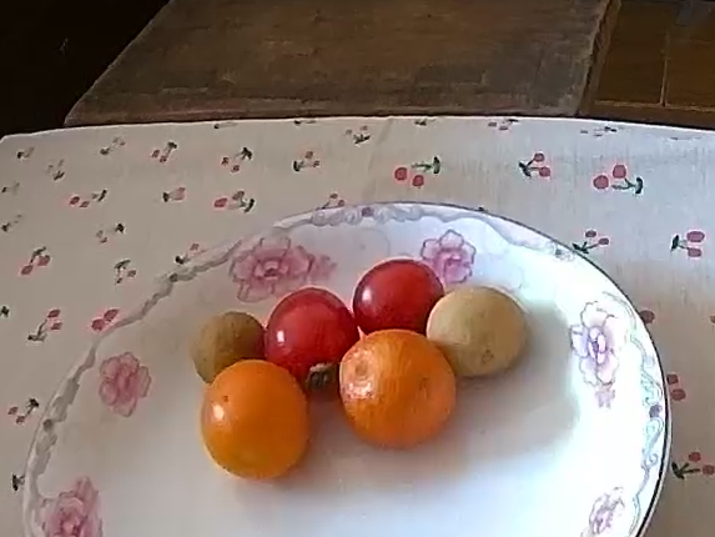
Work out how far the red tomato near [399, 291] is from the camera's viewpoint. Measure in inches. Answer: Looks like 11.4 in.
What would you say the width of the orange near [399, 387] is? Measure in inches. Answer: roughly 1.3 in
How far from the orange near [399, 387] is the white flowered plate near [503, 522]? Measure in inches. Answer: That's roughly 1.9 in.
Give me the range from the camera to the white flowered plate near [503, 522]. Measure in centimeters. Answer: Roughly 25.8 cm from the viewpoint.
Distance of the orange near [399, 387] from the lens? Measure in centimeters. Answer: Somewhere near 26.3 cm.
